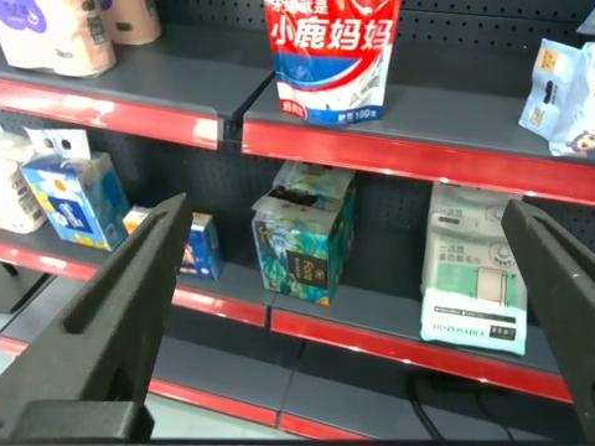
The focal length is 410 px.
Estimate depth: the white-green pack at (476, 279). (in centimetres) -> The camera is 69.5 cm from the white-green pack at (476, 279).
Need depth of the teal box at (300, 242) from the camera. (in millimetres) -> It's 659 mm away.
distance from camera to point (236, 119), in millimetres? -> Somewhere near 502 mm.
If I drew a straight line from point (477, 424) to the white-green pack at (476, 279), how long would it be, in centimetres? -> Approximately 45.3 cm.
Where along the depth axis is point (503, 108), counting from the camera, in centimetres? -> It's 50.1 cm away.
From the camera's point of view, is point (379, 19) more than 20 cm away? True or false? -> True.
